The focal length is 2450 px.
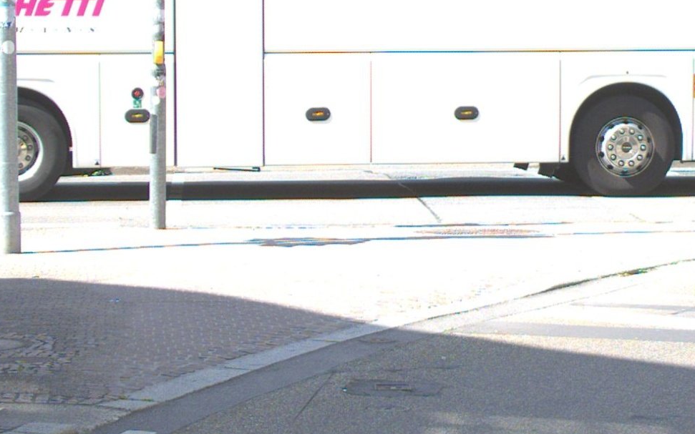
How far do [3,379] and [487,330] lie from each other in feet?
11.7

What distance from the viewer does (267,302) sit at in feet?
48.3

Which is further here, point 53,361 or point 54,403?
point 53,361

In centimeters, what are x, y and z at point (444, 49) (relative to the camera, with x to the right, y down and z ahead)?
(96, -164, 2416)

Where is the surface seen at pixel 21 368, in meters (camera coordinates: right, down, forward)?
(-1.58, 0.73, 11.99)

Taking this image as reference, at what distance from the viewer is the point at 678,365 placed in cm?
1284

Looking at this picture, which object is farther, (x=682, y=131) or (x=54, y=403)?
(x=682, y=131)

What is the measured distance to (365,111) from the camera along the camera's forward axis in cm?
2412

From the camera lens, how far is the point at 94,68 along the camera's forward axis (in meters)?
23.8

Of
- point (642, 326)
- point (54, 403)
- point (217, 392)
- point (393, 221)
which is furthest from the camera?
point (393, 221)

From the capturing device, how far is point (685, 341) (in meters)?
13.8

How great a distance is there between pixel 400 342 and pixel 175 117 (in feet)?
35.2

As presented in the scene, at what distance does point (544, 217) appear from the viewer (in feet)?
72.9

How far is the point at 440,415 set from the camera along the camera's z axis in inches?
436

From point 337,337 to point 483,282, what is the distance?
261 cm

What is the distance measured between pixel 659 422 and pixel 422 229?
405 inches

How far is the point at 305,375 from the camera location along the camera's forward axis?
12.3m

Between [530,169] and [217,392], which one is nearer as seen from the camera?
[217,392]

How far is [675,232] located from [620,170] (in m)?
4.37

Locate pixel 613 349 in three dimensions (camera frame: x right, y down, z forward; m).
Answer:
(1.45, 0.72, 13.37)

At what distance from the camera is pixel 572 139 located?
24237 millimetres

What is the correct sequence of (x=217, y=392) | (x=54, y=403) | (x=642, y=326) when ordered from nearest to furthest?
(x=54, y=403) → (x=217, y=392) → (x=642, y=326)

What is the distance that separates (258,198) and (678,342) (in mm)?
11170
